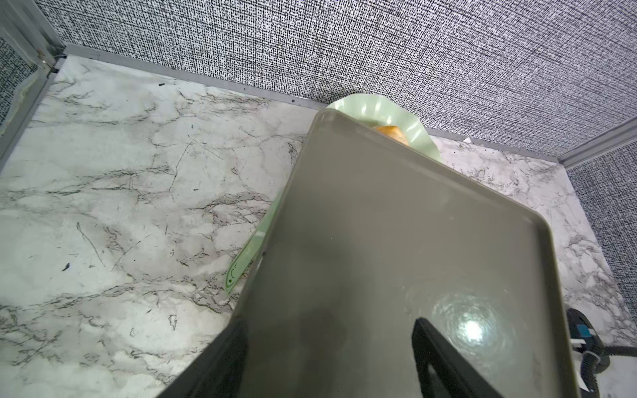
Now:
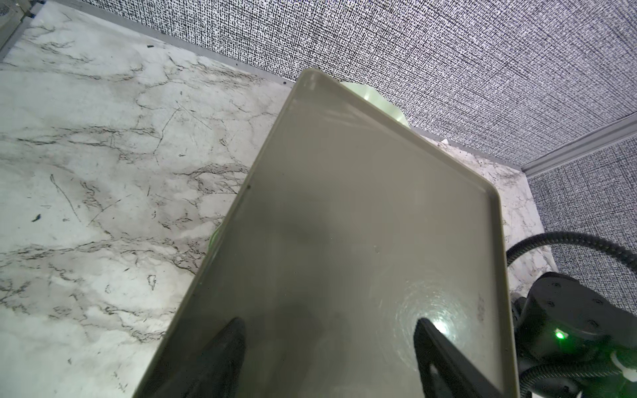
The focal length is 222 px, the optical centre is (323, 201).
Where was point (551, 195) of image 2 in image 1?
[597, 187]
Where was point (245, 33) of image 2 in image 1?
[250, 57]
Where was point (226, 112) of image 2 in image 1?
[236, 140]
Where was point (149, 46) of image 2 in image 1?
[161, 84]
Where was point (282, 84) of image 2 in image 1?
[291, 102]
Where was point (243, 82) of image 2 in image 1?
[251, 107]
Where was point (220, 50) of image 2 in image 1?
[228, 77]
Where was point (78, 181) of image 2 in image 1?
[101, 227]
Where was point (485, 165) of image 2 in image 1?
[515, 161]
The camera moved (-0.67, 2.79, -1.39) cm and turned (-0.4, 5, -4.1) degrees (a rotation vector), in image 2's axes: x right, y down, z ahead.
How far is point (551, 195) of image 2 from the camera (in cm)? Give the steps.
In image 1: (597, 187)
Lens distortion: small
Corrected for the turn = (597, 187) rotated by (0.4, -5, 4.1) degrees = (553, 204)
Parallax in y = 204 − 195 = 9 px, too small to triangulate
Estimated depth ≈ 67.3 cm
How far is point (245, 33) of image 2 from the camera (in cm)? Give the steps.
In image 1: (250, 57)
Lens distortion: small, but non-square pixels can throw off triangulation
Estimated depth ≈ 37.9 cm
